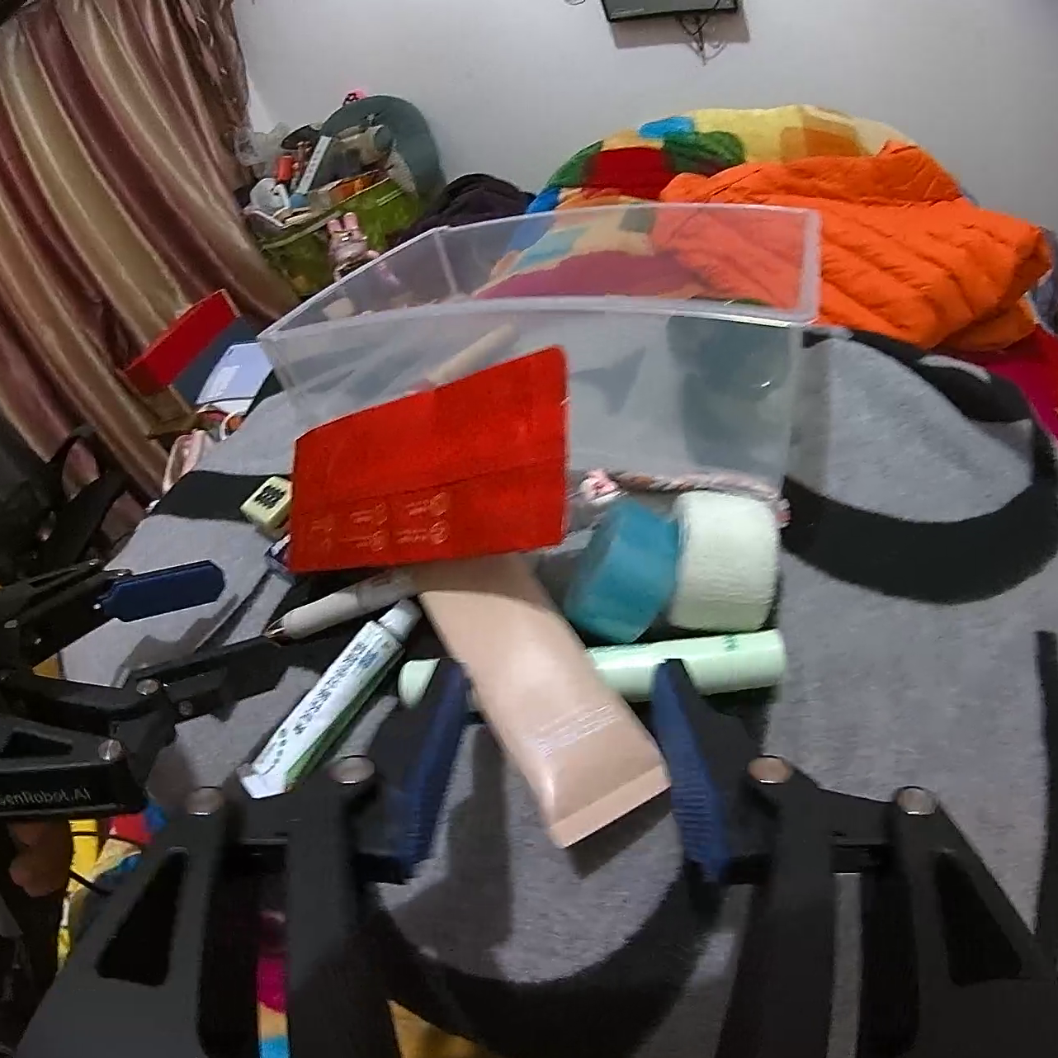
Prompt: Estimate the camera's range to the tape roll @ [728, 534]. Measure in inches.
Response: 4.8

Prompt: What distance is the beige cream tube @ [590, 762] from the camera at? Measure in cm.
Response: 10.4

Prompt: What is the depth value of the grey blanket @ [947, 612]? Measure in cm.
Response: 13.0

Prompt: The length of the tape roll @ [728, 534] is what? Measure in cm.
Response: 3.6

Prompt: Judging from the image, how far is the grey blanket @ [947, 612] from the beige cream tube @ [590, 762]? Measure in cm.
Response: 12.7

